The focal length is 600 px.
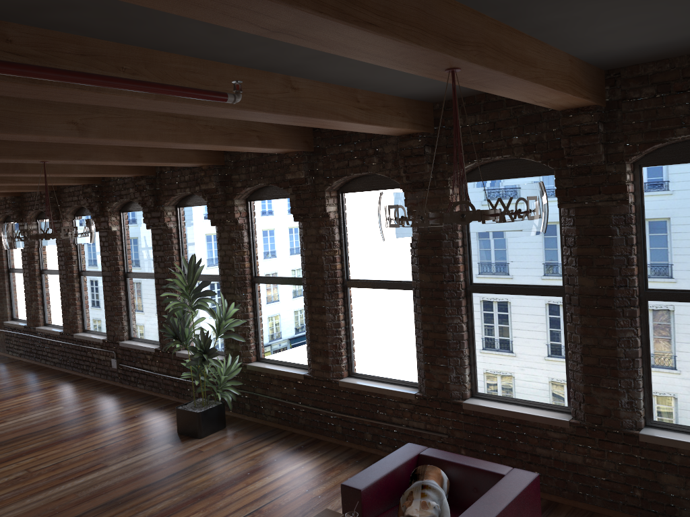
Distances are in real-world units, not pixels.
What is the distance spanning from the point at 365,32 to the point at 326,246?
426 centimetres

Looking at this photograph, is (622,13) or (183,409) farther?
(183,409)

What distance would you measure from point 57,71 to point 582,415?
14.4ft

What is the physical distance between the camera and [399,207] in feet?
8.75

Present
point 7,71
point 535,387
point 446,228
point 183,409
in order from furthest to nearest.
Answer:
point 183,409, point 535,387, point 446,228, point 7,71

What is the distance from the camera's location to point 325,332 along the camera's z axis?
6397 millimetres

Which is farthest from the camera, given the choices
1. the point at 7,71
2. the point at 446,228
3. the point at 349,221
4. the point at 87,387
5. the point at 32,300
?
the point at 32,300

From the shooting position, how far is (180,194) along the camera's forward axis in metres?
7.91

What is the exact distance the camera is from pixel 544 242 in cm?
501

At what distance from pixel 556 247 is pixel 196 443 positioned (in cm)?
441

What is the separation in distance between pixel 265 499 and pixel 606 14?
455 cm

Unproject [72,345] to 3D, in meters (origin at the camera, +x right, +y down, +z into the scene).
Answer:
(-4.63, 1.95, 10.13)

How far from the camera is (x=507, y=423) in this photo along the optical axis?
512cm

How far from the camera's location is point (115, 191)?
8866mm

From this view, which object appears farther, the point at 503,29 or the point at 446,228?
the point at 503,29

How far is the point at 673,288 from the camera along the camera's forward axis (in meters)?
4.41

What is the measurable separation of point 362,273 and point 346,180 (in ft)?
3.25

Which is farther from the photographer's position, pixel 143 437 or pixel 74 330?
pixel 74 330

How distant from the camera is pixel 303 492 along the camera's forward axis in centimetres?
531

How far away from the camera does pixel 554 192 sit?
16.2ft

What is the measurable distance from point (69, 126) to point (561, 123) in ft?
11.8

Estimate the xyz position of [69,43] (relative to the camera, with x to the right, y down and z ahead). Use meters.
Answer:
(-1.30, -0.89, 2.82)

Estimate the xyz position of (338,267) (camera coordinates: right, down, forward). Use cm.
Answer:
(-7, 39, 635)
